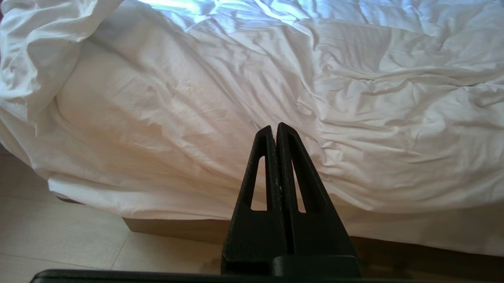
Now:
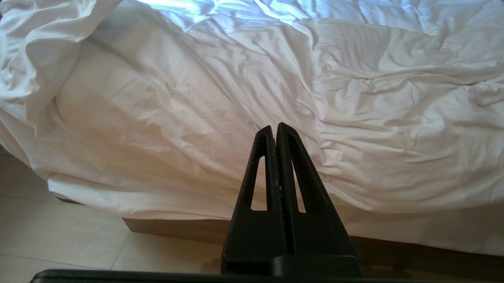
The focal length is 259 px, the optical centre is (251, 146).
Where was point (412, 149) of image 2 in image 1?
[413, 149]
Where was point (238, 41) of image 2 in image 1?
[238, 41]
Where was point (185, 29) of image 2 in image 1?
[186, 29]
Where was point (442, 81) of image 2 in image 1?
[443, 81]
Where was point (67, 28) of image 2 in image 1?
[68, 28]
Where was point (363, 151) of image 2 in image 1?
[363, 151]
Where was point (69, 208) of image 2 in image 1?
[69, 208]
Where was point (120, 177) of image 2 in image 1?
[121, 176]
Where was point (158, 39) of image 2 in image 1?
[159, 39]
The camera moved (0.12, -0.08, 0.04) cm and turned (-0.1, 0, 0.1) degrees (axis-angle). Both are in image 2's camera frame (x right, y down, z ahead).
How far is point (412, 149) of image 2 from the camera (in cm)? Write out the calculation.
Match in image 1: (413, 149)
Lens distortion: small
Without the rotation = (413, 149) rotated by (0.1, 0, -0.1) degrees = (413, 148)
Shift in x = 413 − 412 = 1 px, too small to triangulate
Depth by eye ≈ 36.0 cm
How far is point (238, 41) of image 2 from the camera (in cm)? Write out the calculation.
Match in image 1: (238, 41)
Lens distortion: small
Without the rotation = (238, 41) rotated by (0.1, 0, -0.1) degrees = (238, 40)
Shift in y = 40 − 41 = -1 px, too small to triangulate
Depth by eye ≈ 54.6 cm
